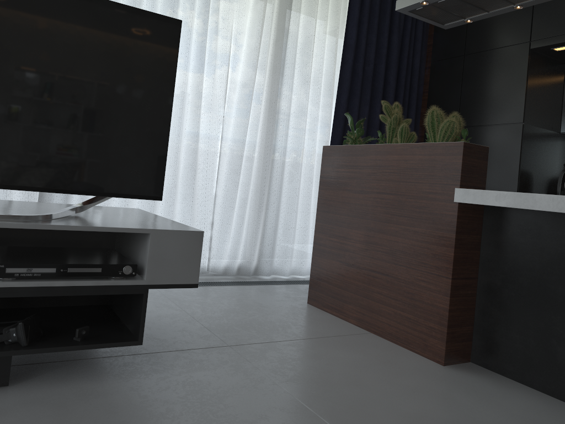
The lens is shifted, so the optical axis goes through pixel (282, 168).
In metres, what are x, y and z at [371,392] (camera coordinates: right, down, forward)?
(0.32, 0.79, 1.72)

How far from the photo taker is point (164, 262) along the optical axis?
5.46ft

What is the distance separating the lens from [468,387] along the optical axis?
186 centimetres

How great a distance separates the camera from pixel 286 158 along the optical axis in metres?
3.76

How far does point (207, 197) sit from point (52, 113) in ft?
5.87

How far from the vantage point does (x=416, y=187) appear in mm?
2310

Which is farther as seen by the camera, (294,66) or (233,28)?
(294,66)

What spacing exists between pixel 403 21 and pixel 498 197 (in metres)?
2.68

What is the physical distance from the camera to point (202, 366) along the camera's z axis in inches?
70.7

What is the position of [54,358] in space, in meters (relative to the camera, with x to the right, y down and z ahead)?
(-0.81, 0.68, 1.74)

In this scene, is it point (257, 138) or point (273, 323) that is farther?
point (257, 138)

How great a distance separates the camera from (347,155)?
278 cm

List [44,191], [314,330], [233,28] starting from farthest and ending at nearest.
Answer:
[233,28] → [314,330] → [44,191]

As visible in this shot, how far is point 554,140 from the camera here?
3736 mm

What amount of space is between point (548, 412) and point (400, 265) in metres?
0.83

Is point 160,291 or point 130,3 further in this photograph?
point 130,3

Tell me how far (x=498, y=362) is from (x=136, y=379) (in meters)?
1.47

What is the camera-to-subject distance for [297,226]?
3.81 meters

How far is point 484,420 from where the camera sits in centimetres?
159

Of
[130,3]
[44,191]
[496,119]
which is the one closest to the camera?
[44,191]

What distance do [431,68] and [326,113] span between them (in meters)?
1.16

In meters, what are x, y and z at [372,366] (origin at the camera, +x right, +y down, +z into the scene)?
(0.36, 0.81, 1.98)

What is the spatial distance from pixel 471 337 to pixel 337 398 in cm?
84
